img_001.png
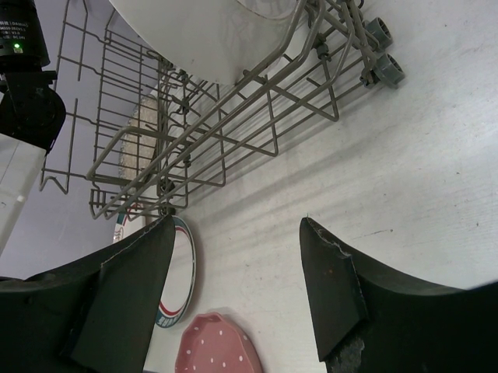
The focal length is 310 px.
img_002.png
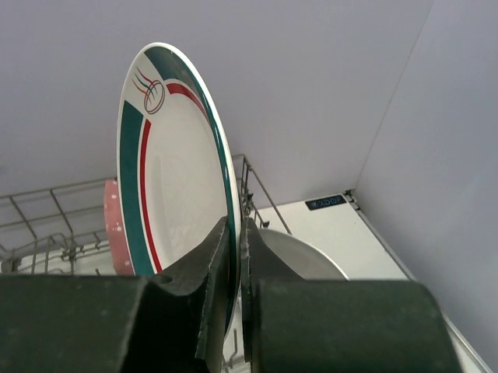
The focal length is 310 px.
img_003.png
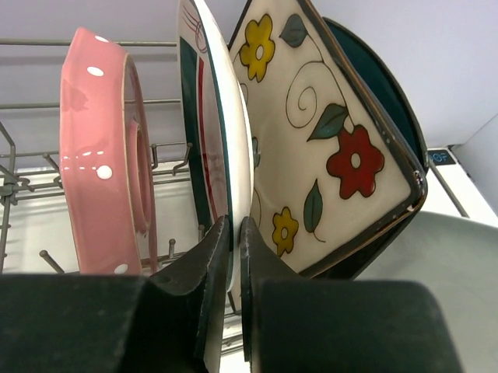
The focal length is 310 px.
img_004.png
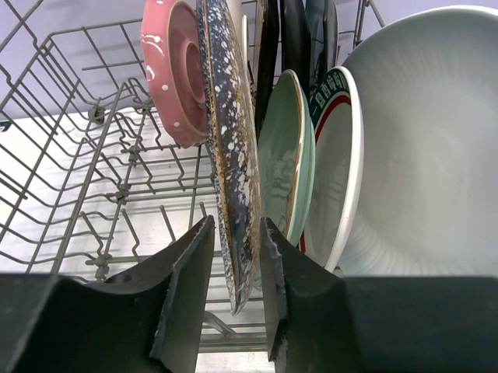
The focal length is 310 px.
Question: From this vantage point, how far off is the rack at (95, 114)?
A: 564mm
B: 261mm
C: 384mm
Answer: A

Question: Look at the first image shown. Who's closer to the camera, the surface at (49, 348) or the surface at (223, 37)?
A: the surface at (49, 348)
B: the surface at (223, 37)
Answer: A

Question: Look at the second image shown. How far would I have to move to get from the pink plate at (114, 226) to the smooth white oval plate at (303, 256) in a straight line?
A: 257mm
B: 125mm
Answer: A

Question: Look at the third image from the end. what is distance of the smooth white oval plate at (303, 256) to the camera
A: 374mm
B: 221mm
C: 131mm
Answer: A

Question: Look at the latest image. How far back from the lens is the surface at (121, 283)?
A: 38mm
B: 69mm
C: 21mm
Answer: B

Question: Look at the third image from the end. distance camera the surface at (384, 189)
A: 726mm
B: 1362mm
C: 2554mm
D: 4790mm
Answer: A

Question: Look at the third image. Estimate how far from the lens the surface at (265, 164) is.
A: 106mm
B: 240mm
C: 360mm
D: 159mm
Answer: B

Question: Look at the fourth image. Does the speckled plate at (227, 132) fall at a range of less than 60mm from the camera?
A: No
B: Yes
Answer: A

